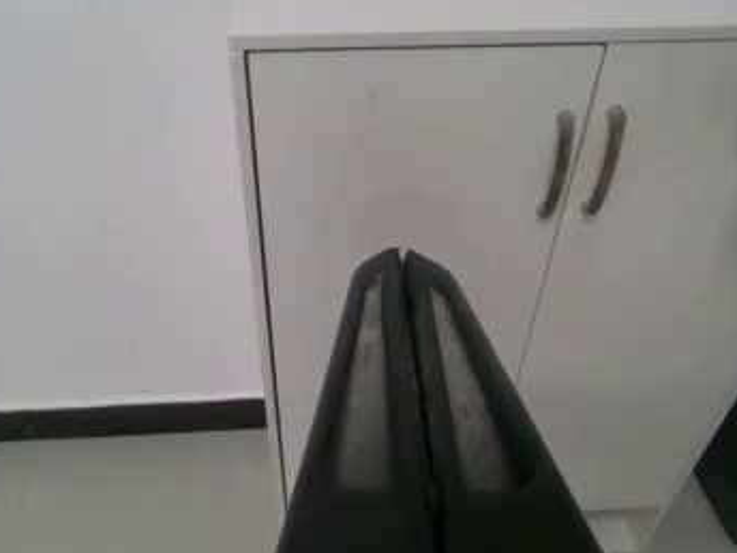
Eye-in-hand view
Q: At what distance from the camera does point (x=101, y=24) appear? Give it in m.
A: That's 0.668 m.
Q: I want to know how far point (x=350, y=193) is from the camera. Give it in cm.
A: 49.7 cm.
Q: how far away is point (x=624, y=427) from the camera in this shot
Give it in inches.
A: Roughly 29.5 in from the viewpoint.
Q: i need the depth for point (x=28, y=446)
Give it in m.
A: 1.036 m, roughly.
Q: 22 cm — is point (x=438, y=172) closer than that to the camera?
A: No.
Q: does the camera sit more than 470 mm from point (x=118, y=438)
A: Yes.
